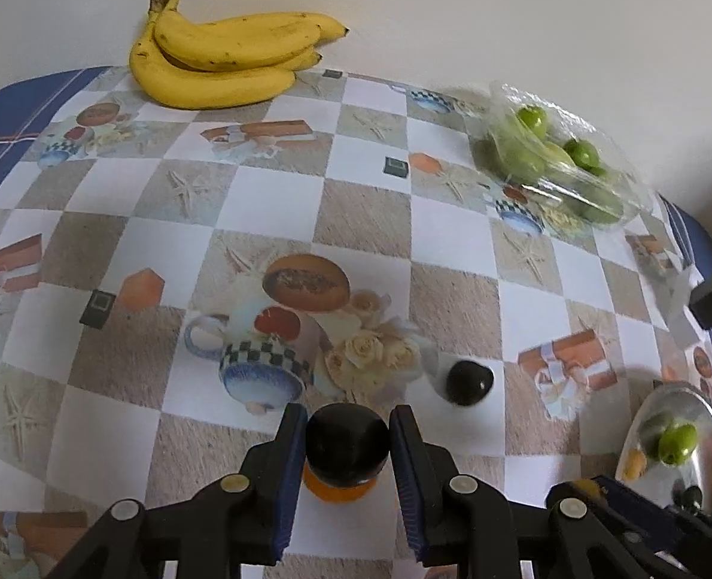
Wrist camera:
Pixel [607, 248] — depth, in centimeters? 30.7 cm
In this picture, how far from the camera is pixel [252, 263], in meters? 0.220 m
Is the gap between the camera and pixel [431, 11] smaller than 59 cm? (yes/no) Yes
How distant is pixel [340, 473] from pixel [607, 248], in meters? 0.345 m
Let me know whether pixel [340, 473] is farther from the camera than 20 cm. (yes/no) No
